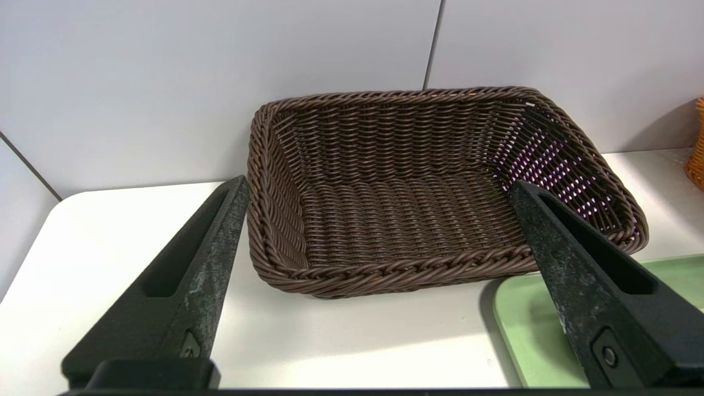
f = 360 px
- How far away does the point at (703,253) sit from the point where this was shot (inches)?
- 14.1 in
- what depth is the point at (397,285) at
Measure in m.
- 0.226 m
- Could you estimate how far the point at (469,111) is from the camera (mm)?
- 365 mm
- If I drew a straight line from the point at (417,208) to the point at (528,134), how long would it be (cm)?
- 13.9 cm
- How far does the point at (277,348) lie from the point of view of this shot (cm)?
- 29.1 cm
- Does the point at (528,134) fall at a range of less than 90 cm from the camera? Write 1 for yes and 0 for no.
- 1
